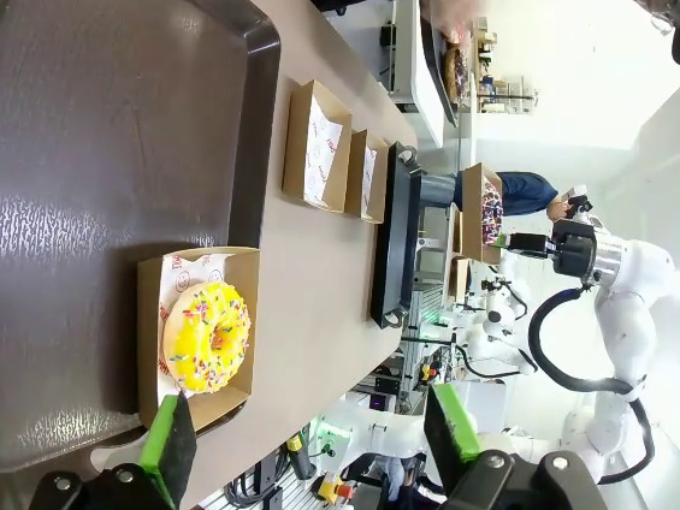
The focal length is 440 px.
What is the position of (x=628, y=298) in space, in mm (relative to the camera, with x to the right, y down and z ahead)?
(451, 68, 574)

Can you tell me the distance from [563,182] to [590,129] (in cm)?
62.3

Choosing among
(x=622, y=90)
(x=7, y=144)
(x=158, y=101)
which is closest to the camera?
(x=7, y=144)

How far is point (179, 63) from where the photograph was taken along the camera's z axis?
0.306m

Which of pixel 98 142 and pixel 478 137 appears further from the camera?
pixel 478 137

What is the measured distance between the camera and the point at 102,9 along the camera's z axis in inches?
8.90

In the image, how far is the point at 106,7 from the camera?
0.229m

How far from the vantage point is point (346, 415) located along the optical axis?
1054 millimetres

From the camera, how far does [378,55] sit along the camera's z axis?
3359 millimetres

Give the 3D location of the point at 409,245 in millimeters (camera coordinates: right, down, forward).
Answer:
(177, -23, 1093)

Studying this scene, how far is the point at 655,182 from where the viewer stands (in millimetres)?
2861

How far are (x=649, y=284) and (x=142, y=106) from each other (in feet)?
2.320

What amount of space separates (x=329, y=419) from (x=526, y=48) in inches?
170.28

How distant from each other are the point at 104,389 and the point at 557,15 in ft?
16.056

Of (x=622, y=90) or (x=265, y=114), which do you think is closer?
(x=265, y=114)

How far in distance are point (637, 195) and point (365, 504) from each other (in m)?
3.437

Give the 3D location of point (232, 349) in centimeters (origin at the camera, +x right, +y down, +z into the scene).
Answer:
(-8.9, 7.9, 35.0)

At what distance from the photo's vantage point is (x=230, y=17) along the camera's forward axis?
0.351 m

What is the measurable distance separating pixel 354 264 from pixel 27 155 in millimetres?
590

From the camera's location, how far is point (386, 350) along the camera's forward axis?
1019 millimetres

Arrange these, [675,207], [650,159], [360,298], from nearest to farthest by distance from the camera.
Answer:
[360,298], [675,207], [650,159]

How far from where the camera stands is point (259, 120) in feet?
1.293

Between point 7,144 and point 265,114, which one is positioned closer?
point 7,144
